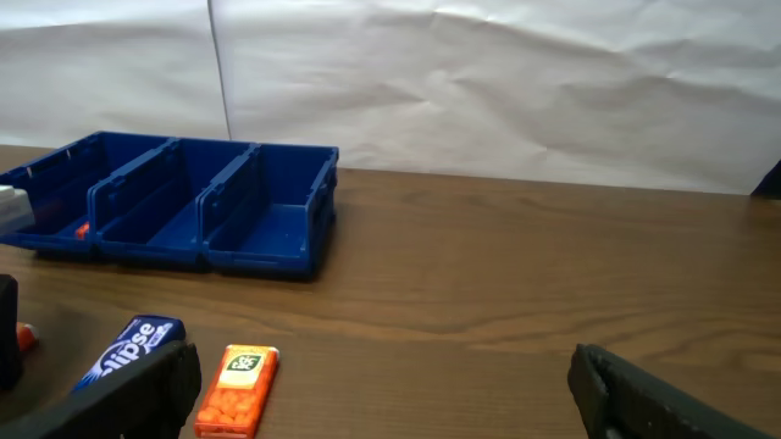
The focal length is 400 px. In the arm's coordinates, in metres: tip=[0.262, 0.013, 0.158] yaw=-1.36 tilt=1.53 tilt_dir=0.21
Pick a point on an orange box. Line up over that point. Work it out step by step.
Orange box: at (234, 401)
Going straight down, the gripper lands: below the picture
Error right in the picture ≈ -0.094 m
Error up in the picture ≈ 0.088 m
Picture right, in the arm's axes = (cos(yaw), sin(yaw)) = (cos(-1.36), sin(-1.36)) = (0.209, -0.978)
Picture up, in the arm's axes = (-sin(yaw), cos(yaw)) = (0.978, 0.209)
Move = error right × picture right + error up × picture up = -0.094 × (0.209, -0.978) + 0.088 × (0.978, 0.209) = (0.066, 0.110) m
Goal = tip + move = (0.262, 0.013) + (0.066, 0.110) = (0.328, 0.123) m
Length of the move = √(0.066² + 0.110²) = 0.128 m
Lined up before moving (within 0.02 m)? 0.128 ≥ 0.02, so no
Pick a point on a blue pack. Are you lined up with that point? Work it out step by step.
Blue pack: at (150, 331)
Going straight down, the gripper lands: below the picture
Error right in the picture ≈ -0.169 m
Error up in the picture ≈ 0.133 m
Picture right, in the arm's axes = (cos(yaw), sin(yaw)) = (cos(-1.36), sin(-1.36)) = (0.209, -0.978)
Picture up, in the arm's axes = (-sin(yaw), cos(yaw)) = (0.978, 0.209)
Move = error right × picture right + error up × picture up = -0.169 × (0.209, -0.978) + 0.133 × (0.978, 0.209) = (0.095, 0.193) m
Goal = tip + move = (0.262, 0.013) + (0.095, 0.193) = (0.357, 0.206) m
Length of the move = √(0.095² + 0.193²) = 0.215 m
Lined up (within 0.02 m)? 0.215 ≥ 0.02, so no
